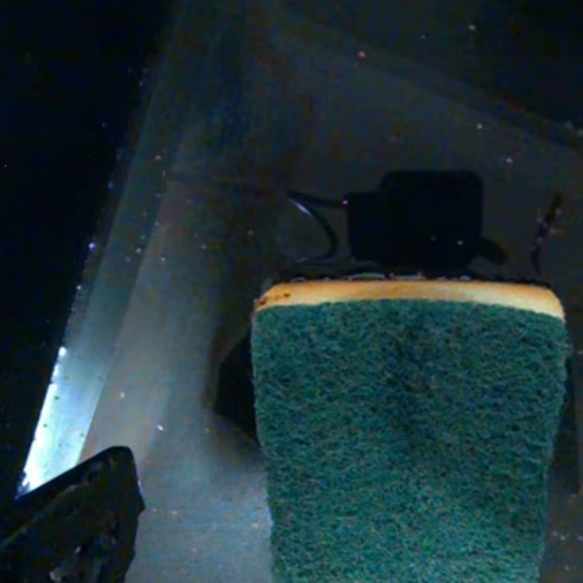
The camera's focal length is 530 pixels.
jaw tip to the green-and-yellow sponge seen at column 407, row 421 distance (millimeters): 14
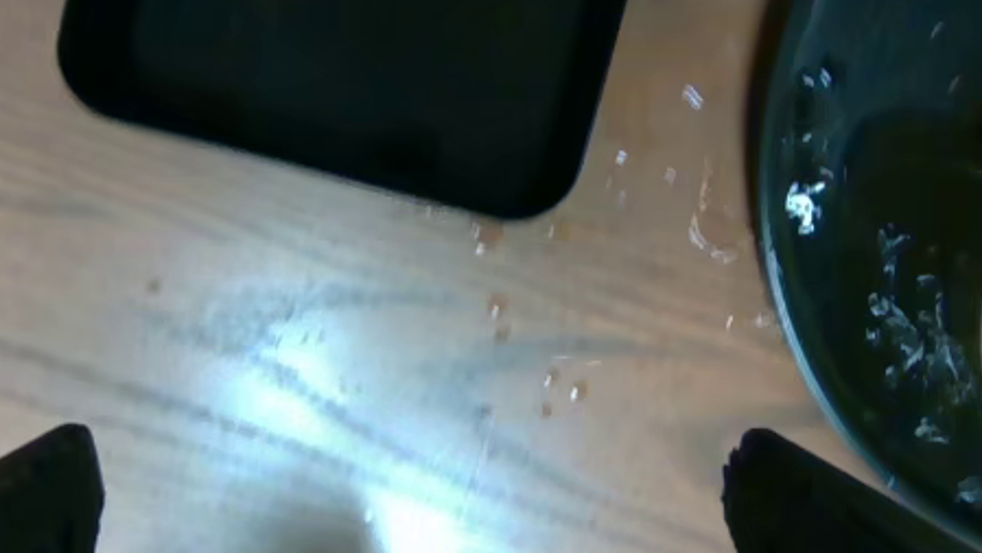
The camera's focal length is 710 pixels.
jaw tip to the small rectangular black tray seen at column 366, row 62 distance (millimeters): 214
